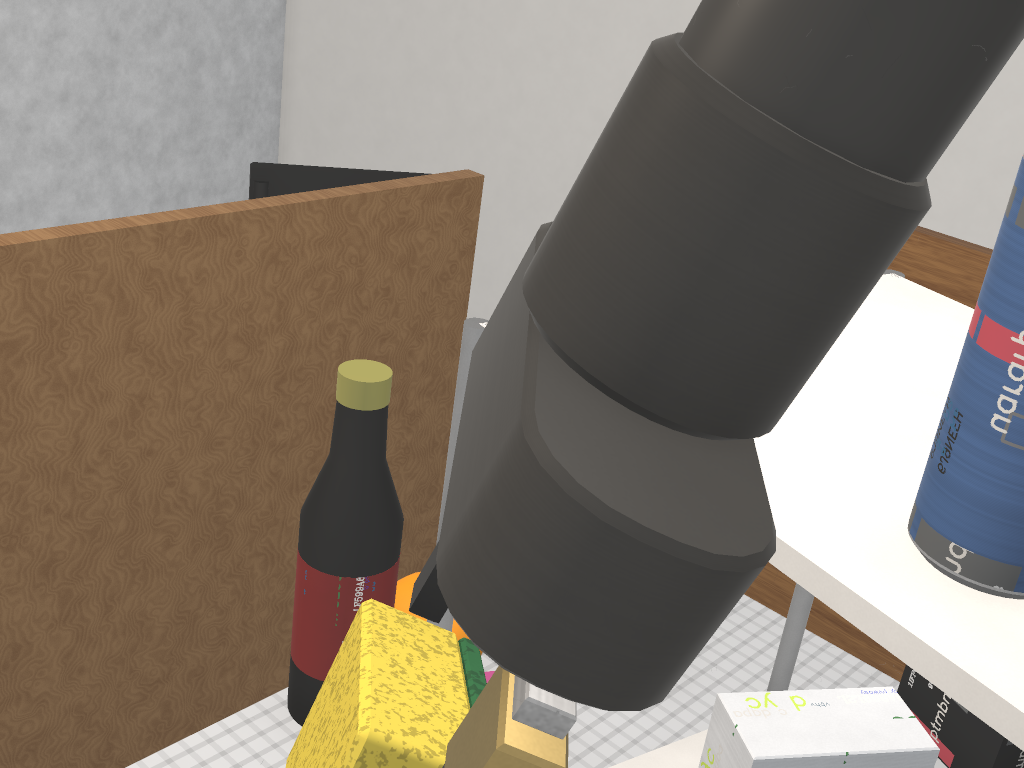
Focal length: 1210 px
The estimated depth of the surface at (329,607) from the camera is 694 millimeters.
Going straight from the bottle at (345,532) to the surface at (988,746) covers 418 millimeters.
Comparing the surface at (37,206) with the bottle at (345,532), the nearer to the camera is the bottle at (345,532).
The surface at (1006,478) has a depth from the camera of 358 millimeters.
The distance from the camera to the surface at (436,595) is 339 millimeters.
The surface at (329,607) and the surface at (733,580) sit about 525 millimeters from each other.
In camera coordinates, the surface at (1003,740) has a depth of 734 millimeters.
